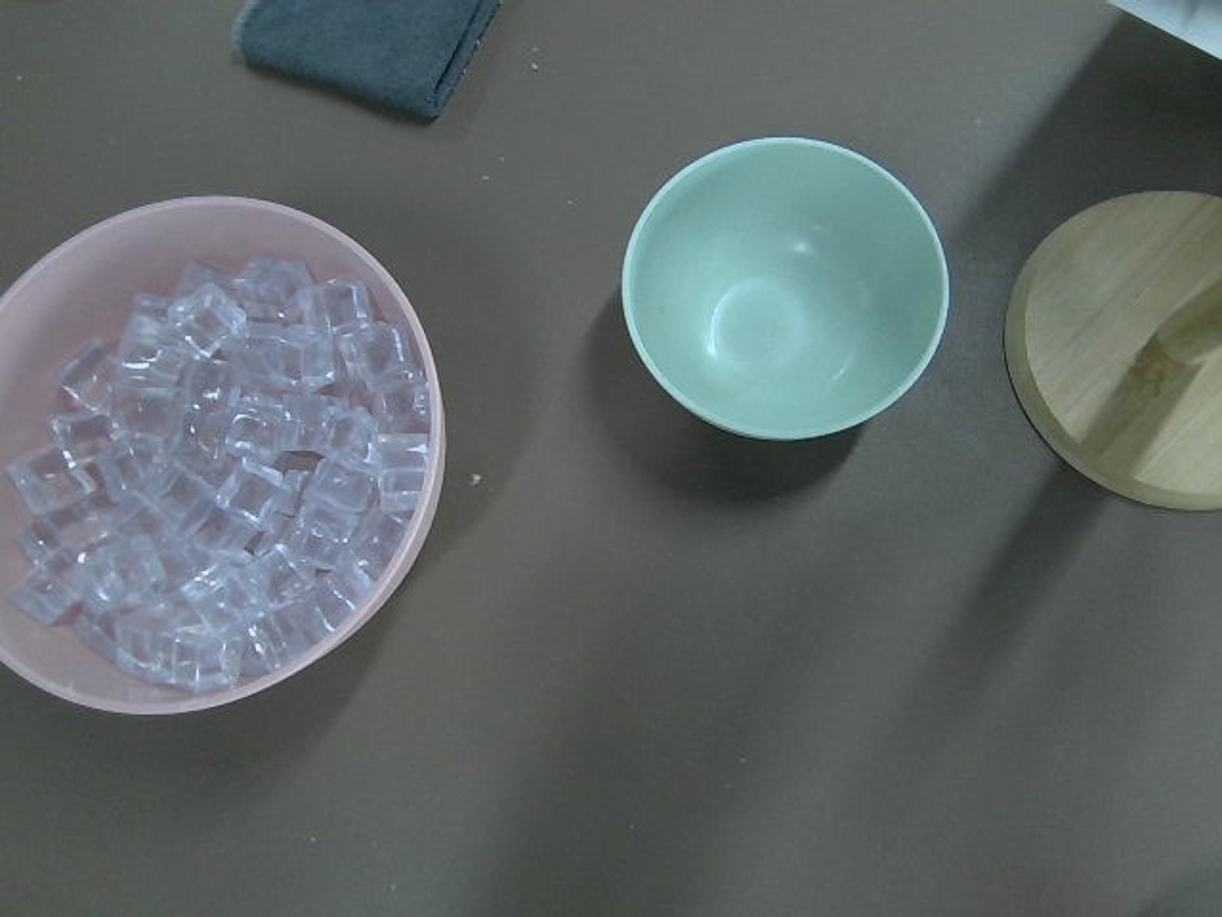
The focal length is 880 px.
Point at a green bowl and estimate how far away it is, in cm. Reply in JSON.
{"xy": [787, 287], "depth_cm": 41.9}
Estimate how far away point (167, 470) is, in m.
0.377
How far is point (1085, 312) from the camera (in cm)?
40.4
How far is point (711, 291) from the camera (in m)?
0.417
